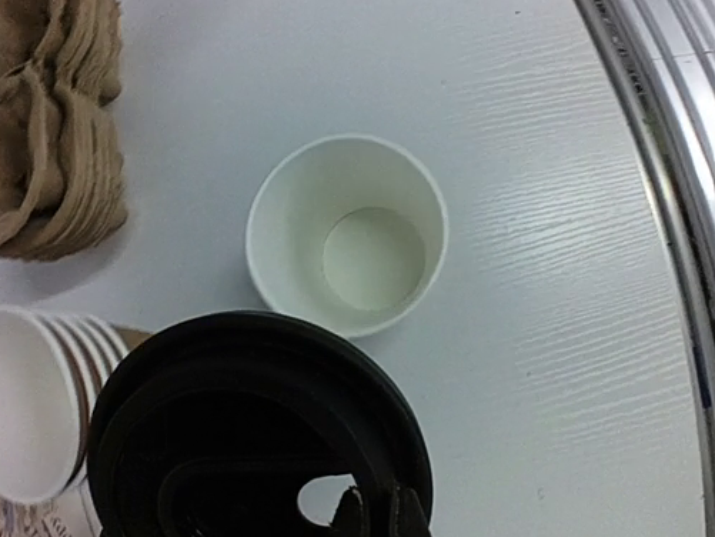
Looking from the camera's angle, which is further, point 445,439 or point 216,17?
point 216,17

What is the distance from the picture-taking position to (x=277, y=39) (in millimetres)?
322

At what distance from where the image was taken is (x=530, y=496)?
26.1 centimetres

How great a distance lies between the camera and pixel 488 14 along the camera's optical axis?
0.974ft

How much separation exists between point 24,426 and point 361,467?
0.566 ft

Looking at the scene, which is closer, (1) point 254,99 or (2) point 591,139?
(2) point 591,139

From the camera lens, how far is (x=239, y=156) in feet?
1.036

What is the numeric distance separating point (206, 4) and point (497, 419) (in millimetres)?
369

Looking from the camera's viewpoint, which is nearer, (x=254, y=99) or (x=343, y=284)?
(x=343, y=284)

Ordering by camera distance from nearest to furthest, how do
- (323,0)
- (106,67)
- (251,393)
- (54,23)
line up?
(251,393) → (54,23) → (106,67) → (323,0)

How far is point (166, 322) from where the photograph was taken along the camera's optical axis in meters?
0.313

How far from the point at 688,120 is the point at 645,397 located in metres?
0.181

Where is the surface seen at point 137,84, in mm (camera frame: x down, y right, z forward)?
(-144, -175, 340)

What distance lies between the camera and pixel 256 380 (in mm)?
96

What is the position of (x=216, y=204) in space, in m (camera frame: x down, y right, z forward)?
(-0.042, -0.095, 0.315)

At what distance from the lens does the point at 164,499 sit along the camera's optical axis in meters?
0.097

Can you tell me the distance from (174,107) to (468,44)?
0.215 m

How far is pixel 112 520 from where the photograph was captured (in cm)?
9.3

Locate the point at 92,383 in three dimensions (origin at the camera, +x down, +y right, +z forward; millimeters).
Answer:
(48, -111, 178)

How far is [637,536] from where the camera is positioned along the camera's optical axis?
244mm

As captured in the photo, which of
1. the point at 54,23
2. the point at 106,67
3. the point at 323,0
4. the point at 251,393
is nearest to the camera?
the point at 251,393

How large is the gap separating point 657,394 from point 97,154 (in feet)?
1.224

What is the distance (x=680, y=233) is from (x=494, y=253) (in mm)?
126
